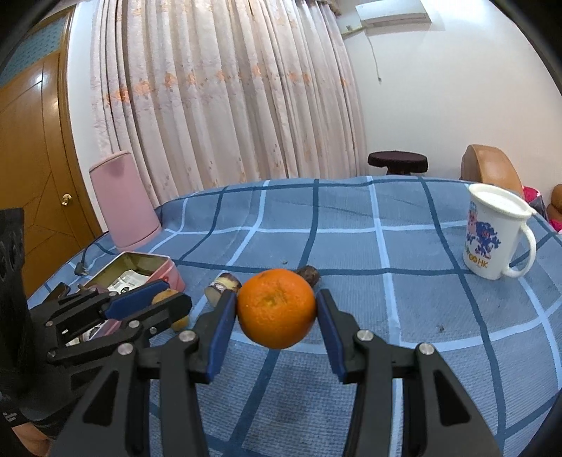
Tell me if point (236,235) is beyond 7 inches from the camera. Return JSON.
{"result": true}

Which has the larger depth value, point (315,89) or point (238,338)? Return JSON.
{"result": "point (315,89)"}

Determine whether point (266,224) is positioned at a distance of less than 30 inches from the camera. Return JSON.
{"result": true}

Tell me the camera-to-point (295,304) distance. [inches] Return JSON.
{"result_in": 4.2}

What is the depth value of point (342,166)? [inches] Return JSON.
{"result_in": 80.9}

